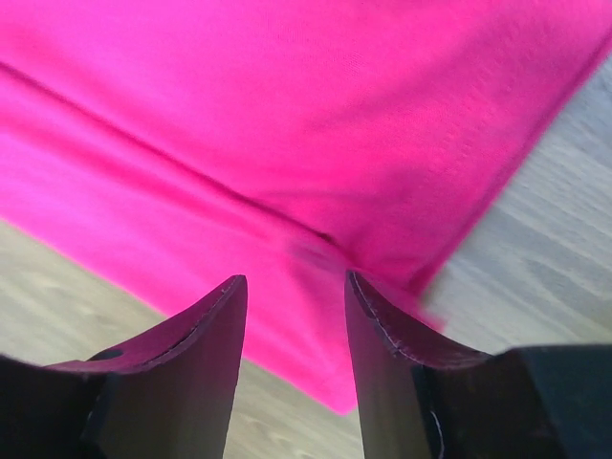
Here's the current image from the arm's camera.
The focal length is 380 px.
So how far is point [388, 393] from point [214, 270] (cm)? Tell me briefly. About 14.8cm apart.
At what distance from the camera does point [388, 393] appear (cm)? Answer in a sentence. The camera is 7.1cm from point [388, 393].
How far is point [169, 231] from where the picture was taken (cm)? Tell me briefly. 20.1cm from the camera.
